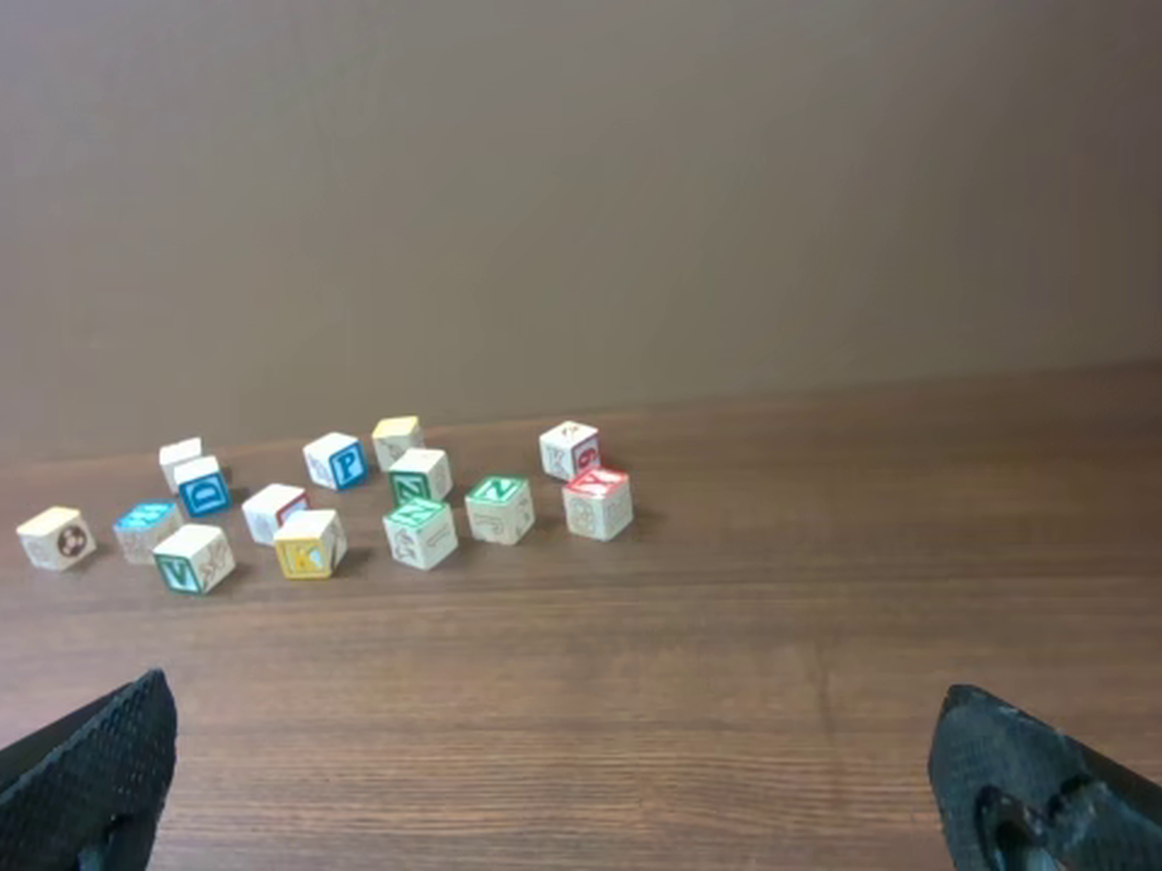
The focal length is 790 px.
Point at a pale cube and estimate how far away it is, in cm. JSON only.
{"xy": [499, 506], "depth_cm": 46.7}
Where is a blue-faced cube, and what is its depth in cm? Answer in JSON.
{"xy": [151, 521], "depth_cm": 50.9}
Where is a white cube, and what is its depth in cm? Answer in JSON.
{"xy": [420, 523], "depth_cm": 45.8}
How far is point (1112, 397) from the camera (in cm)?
53.4
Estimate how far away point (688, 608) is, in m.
0.40
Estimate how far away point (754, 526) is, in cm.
45.8
